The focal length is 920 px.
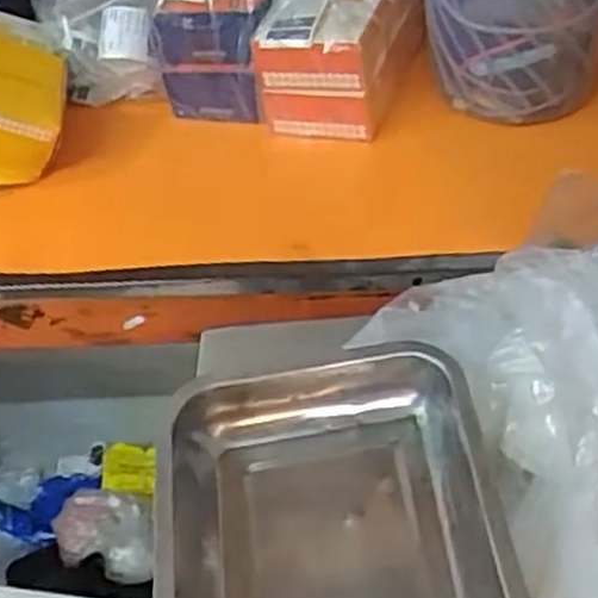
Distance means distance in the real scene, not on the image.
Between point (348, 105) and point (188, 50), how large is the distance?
6.97 inches

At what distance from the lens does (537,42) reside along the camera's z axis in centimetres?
82.3

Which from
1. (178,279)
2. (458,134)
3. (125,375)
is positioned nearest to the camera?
(178,279)

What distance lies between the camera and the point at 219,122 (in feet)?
3.190

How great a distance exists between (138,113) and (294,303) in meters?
0.330

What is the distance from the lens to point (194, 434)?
648mm

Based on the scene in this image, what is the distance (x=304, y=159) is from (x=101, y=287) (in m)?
0.255

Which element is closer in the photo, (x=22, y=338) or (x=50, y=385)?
(x=22, y=338)

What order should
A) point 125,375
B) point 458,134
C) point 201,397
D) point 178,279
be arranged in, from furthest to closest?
1. point 125,375
2. point 458,134
3. point 178,279
4. point 201,397

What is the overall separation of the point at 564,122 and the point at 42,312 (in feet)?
1.723

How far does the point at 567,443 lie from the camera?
0.575m

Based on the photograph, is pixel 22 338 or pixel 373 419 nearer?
pixel 373 419

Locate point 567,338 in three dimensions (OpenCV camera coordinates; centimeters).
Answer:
(17.7, 2.6, 59.8)

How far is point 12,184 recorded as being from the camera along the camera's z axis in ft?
3.084

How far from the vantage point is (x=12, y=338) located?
2.888ft

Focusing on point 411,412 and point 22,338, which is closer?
point 411,412

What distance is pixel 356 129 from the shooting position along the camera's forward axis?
35.51 inches

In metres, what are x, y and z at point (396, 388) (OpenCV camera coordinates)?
(0.068, 0.063, 0.644)

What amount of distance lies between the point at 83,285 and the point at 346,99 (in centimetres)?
30.4

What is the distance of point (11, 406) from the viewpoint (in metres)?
1.575

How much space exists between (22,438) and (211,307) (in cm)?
90.5

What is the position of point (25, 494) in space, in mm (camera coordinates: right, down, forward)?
(-440, 316, 1523)

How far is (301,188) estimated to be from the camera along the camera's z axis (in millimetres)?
952
